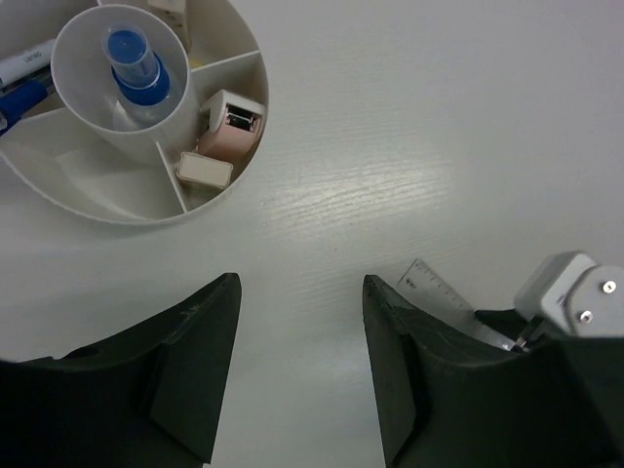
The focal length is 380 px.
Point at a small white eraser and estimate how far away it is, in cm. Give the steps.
Pixel: (200, 171)
Edges: (178, 166), (229, 180)
Size in pixels = sqrt((229 - 178)^2 + (180 - 166)^2) = 53 px
Actual size: about 3.0 cm
Distance = focal length * actual size / size in pixels = 380 * 3.0 / 53 = 21.5 cm
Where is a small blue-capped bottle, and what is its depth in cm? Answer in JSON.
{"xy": [150, 93], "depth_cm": 17.6}
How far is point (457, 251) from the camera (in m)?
0.350
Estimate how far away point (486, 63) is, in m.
0.354
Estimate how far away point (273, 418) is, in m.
0.312
